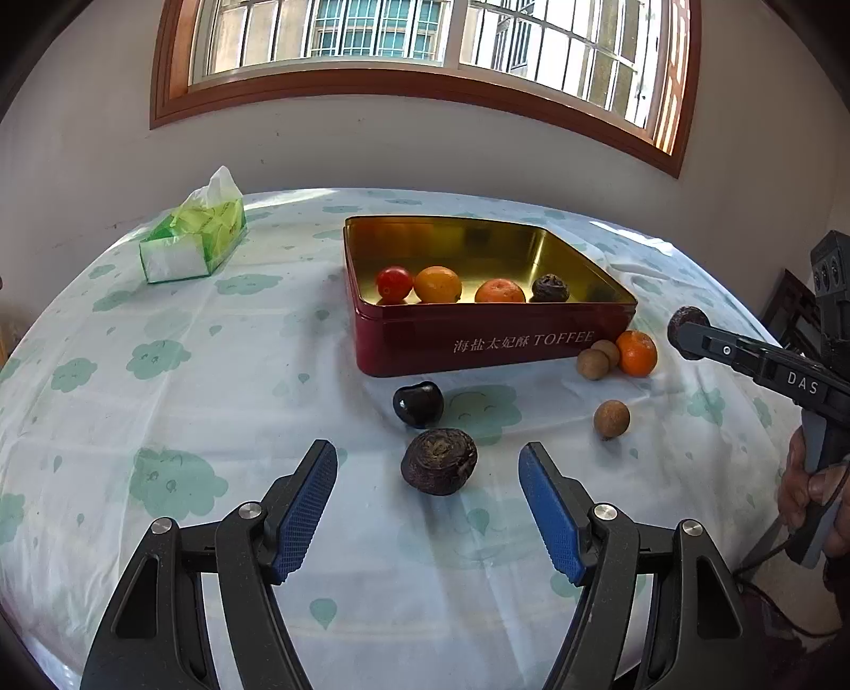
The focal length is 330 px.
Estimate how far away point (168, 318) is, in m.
0.23
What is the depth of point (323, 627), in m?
0.09
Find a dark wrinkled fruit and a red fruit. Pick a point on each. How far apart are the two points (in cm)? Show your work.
Dark wrinkled fruit: at (441, 458), depth ≈ 14.3 cm
Red fruit: at (393, 281), depth ≈ 25.8 cm
Offset in the image plane ≈ 11.3 cm
Depth offset = 25.8 − 14.3 = 11.5 cm
Total distance = √(offset in the image plane² + depth offset²) = √(11.3² + 11.5²) = 16.1 cm
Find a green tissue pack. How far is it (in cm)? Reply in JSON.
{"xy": [199, 233], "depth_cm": 25.6}
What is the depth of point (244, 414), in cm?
16.8
